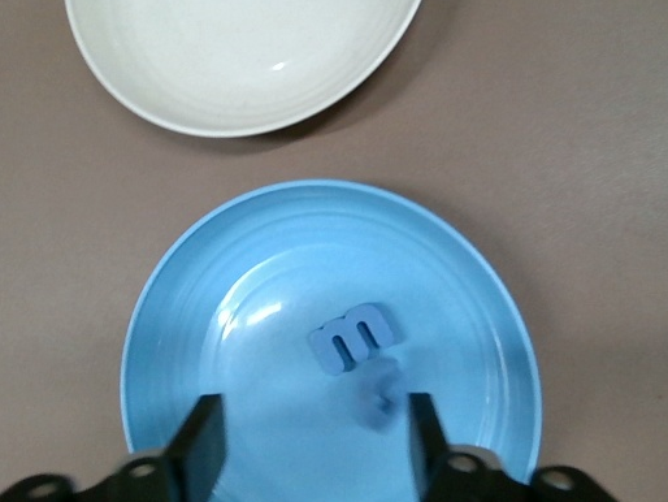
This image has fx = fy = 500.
**Question:** Point to the blue plate, then give the depth in mm.
**Answer:** 230,307, 276 millimeters

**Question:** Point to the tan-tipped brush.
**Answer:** I can't tell, because I don't see any tan-tipped brush.

**Question:** distance from camera to the surface at 328,228 in mm?
**Answer:** approx. 260 millimeters

**Question:** Between the surface at 233,323 and the surface at 257,1, how far is it in mm?
**Answer:** approx. 180 millimeters

